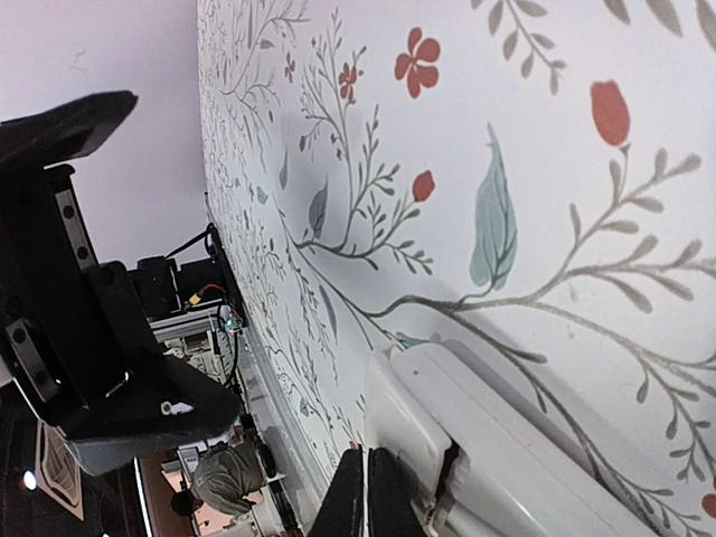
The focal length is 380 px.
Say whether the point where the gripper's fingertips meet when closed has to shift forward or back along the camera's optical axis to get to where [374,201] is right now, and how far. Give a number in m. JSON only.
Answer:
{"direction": "forward", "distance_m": 0.017}

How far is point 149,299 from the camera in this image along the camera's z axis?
44.9 centimetres

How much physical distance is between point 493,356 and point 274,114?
160 millimetres

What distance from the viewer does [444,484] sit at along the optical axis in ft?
0.229

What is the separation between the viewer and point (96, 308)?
13.9 cm

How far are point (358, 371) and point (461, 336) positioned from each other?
7.3cm

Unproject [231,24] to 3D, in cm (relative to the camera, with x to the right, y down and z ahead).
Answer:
(-10.1, -19.0, 24.7)

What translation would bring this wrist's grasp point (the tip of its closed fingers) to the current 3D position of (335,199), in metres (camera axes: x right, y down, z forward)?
(-0.010, -0.077, 0.042)

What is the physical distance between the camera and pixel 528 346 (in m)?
0.068

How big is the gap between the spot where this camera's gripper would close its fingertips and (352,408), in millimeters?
77

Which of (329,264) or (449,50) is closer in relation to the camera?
(449,50)

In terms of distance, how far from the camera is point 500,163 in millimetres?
65

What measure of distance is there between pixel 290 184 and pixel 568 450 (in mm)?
158

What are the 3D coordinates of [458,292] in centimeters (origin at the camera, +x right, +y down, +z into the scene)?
(2.2, 0.6, 8.5)

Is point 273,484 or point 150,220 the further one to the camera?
point 273,484

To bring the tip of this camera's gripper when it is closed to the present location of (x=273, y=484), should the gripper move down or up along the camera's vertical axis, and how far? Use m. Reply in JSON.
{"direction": "down", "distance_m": 0.420}

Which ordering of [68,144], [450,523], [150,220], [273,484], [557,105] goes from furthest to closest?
[273,484]
[150,220]
[68,144]
[450,523]
[557,105]

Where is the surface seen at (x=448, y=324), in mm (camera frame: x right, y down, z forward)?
(21, 14, 91)

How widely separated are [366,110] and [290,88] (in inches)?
2.73

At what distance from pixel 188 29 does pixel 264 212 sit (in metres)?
0.469

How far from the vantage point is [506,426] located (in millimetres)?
63

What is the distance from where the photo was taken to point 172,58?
503 mm

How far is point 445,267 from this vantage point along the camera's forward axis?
0.087 metres

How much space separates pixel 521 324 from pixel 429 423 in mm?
26

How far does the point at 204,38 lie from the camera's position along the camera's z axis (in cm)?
40.4

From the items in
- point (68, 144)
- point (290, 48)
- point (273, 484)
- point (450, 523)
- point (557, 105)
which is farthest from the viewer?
point (273, 484)

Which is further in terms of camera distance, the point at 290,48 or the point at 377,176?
the point at 290,48
